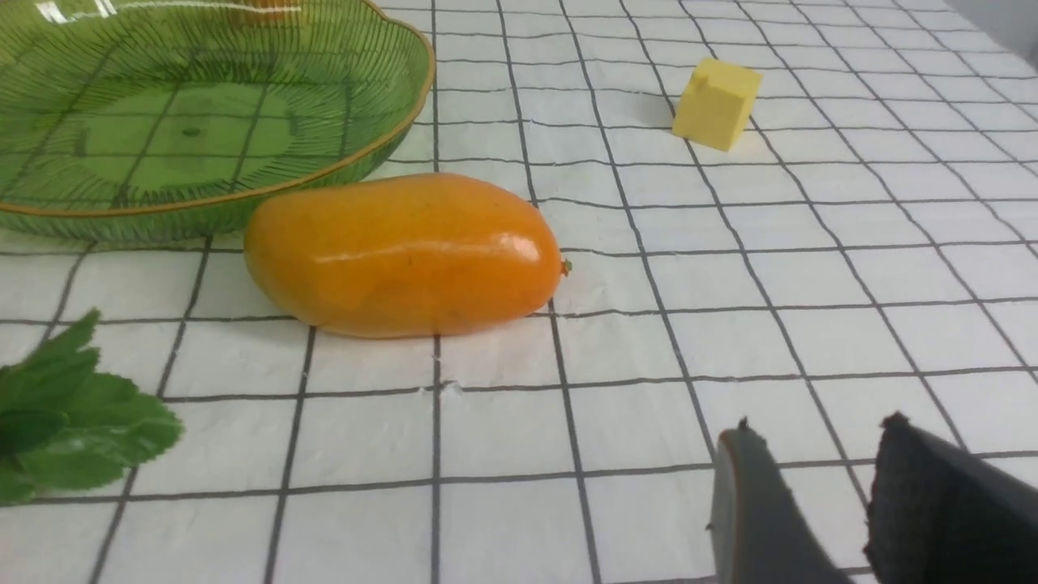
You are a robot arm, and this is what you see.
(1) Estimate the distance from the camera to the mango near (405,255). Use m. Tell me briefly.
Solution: Approximately 0.258 meters.
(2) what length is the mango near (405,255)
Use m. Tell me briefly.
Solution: 0.114 meters, roughly.
